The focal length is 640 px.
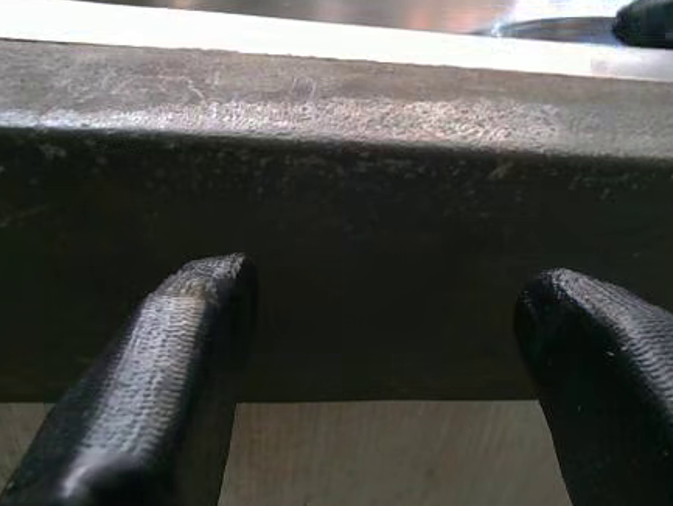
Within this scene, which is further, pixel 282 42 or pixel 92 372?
pixel 282 42

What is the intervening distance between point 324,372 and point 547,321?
2.48 inches

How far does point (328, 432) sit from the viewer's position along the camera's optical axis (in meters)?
0.214

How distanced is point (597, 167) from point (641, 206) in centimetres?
1.4

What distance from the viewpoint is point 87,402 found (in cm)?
6.5

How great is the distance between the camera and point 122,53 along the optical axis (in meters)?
0.126

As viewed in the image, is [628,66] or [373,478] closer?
[628,66]

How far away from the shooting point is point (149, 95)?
0.372 ft

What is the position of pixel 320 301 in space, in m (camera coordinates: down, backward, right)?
(0.010, -0.128, -0.003)

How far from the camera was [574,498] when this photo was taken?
85 millimetres

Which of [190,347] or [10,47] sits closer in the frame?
[190,347]

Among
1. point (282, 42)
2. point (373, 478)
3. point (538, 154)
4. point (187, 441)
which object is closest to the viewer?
point (187, 441)

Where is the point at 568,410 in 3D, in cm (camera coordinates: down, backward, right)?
(2.1, -8.6, 3.1)

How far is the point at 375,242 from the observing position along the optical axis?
0.392 ft

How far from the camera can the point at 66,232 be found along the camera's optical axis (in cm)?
11.3

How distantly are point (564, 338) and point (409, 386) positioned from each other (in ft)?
0.220

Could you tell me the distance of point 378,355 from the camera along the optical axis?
141mm

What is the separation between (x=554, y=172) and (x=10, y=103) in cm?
9.5

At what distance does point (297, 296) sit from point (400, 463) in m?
0.129

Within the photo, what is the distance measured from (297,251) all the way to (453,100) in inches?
1.70

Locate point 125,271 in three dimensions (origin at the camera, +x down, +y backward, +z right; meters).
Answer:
(0.003, -0.119, -0.039)

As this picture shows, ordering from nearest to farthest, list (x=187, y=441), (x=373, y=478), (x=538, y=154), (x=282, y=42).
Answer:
(x=187, y=441), (x=538, y=154), (x=282, y=42), (x=373, y=478)

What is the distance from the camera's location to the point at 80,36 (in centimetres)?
13.1
